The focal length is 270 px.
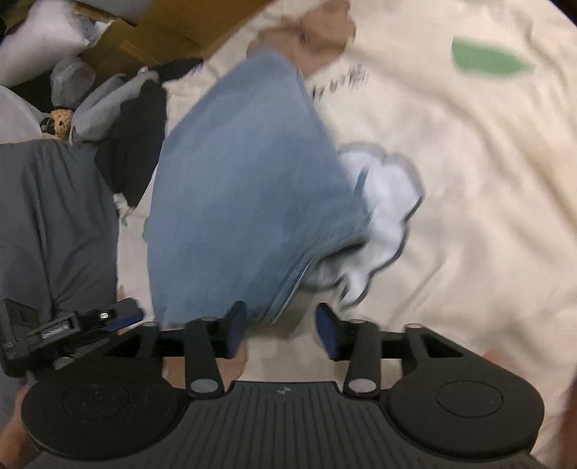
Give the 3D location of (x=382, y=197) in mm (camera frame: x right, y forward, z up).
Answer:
(75, 196, 37)

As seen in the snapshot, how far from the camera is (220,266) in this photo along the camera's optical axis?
243 millimetres

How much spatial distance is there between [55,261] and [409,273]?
2.431 ft

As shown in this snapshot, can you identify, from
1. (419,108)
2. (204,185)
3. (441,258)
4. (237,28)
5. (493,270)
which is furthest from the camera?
(237,28)

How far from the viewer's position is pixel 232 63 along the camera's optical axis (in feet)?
1.325

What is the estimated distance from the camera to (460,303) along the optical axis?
0.141 meters

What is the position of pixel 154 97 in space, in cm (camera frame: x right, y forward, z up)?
(-28.4, 47.9, 32.6)

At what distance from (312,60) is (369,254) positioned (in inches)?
9.66

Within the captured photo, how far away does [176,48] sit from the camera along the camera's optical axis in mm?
580

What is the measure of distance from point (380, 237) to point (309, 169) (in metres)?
0.074

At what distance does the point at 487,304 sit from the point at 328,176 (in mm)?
145

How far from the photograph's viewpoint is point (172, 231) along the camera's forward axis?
0.303 metres

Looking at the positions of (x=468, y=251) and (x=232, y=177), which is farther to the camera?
(x=232, y=177)

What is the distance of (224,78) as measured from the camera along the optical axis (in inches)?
12.05

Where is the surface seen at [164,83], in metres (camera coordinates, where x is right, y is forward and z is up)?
(-0.277, 0.502, 0.377)

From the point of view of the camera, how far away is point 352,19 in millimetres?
241

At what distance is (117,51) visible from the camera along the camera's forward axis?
509mm

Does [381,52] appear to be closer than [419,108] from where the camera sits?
No

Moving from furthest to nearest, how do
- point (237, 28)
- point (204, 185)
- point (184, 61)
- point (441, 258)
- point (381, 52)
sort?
point (184, 61) > point (237, 28) > point (204, 185) > point (381, 52) > point (441, 258)

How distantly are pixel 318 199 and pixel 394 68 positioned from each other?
156 millimetres

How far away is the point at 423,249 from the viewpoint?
16.7cm

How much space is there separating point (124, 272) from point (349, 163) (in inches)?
23.22

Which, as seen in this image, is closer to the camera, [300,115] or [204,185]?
[300,115]
